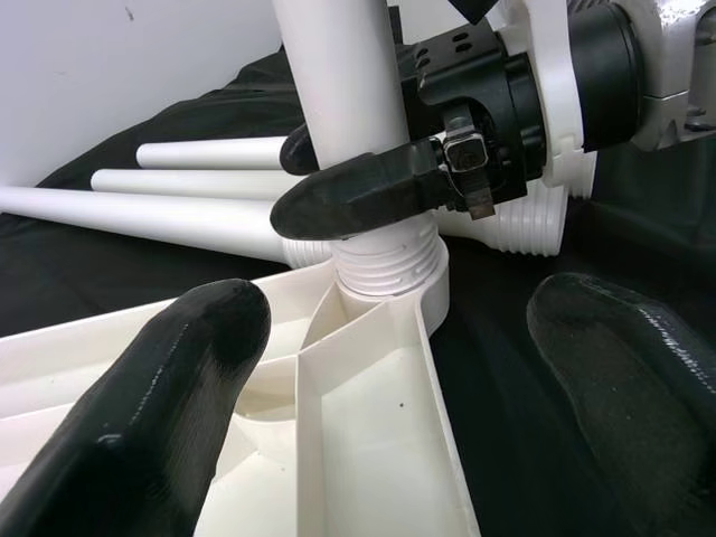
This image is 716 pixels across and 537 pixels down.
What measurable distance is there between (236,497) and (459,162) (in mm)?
164

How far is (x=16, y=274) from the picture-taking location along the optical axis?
1.259ft

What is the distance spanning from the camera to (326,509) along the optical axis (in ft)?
0.58

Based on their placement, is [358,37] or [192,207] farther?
[192,207]

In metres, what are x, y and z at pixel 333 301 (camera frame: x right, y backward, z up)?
(-0.014, -0.232, -0.017)

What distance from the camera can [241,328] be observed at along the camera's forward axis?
0.09 meters

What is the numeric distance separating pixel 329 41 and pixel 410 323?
125mm

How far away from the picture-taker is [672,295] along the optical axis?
220mm

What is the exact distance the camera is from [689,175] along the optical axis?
28.3cm

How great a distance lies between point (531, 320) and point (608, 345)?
28 millimetres

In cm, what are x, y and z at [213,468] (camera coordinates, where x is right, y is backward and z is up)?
(-2.5, -7.5, -3.3)

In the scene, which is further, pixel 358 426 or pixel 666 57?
pixel 358 426

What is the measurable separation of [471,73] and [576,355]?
0.11 metres

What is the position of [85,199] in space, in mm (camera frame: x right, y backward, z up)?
(-233, -382, 58)

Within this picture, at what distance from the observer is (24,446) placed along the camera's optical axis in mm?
223

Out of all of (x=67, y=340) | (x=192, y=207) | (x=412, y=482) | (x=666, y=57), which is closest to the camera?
(x=666, y=57)

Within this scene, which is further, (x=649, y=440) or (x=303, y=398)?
(x=303, y=398)

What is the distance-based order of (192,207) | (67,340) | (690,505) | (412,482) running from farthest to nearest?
(192,207)
(67,340)
(412,482)
(690,505)

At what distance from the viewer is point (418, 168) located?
0.520 ft

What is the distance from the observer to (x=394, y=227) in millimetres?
189

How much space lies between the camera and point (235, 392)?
0.09 meters

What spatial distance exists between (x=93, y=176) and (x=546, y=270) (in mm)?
441
